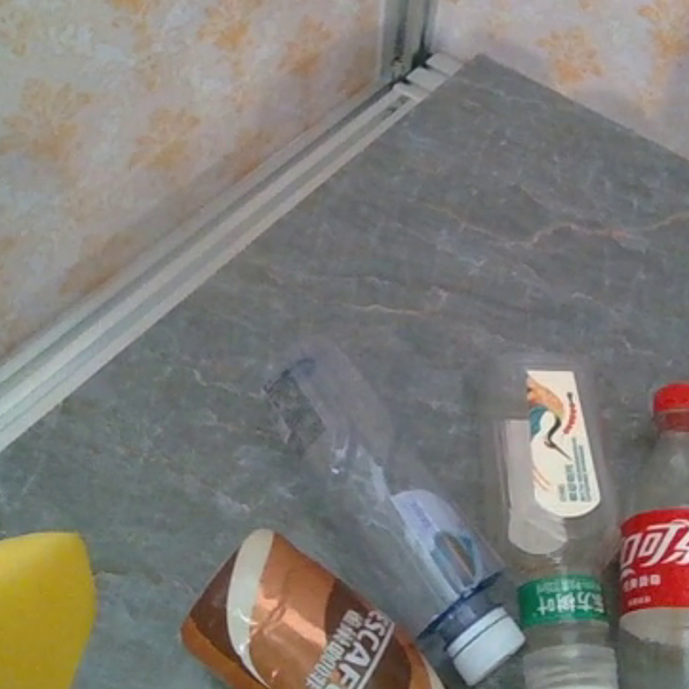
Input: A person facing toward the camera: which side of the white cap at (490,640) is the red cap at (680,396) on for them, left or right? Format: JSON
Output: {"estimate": "left"}
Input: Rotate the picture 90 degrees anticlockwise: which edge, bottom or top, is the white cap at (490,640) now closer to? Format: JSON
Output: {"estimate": "top"}
